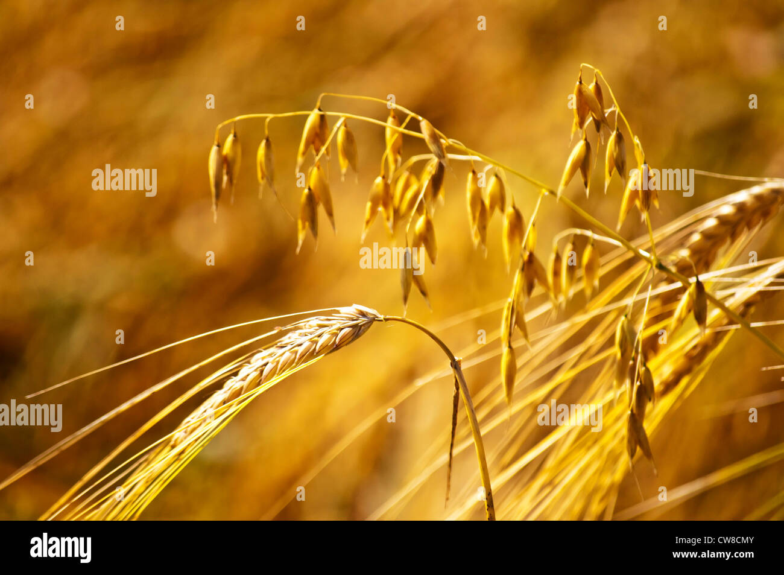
The nearer to the camera, of the point at column 743, row 222 and the golden seed at column 216, row 177, is the golden seed at column 216, row 177.
Of the golden wheat ear at column 227, row 408 and the point at column 586, row 454, the lower depth value goes to the golden wheat ear at column 227, row 408.
The Euclidean distance from the golden seed at column 216, row 177 to the golden wheat ear at column 227, row 408 measures 6.6 centimeters.
Straight-line distance, the point at column 586, row 454 to the point at column 697, row 341: 5.4 centimeters.
The estimated depth of the point at column 697, row 341 from the camera is 19.9 centimeters.
